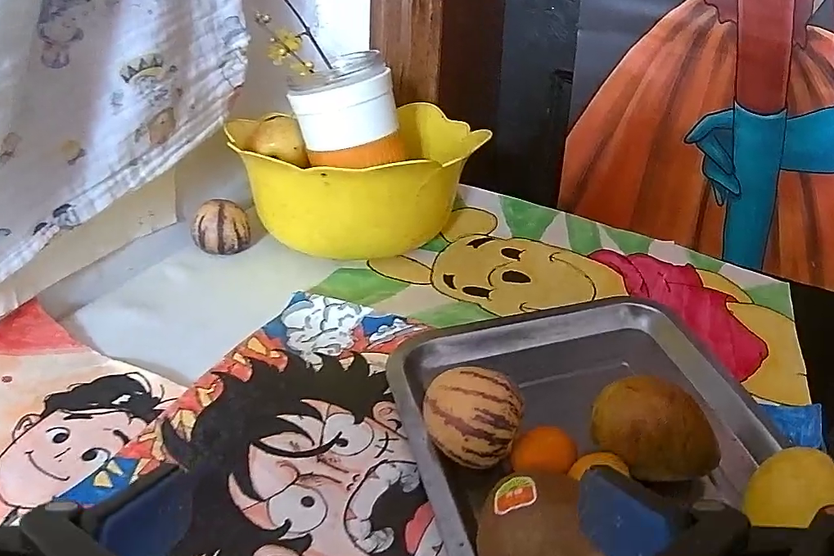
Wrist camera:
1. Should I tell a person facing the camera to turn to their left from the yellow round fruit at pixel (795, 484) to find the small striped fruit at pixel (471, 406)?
No
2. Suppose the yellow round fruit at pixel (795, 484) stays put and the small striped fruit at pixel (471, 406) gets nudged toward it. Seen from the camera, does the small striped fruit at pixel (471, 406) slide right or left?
Right
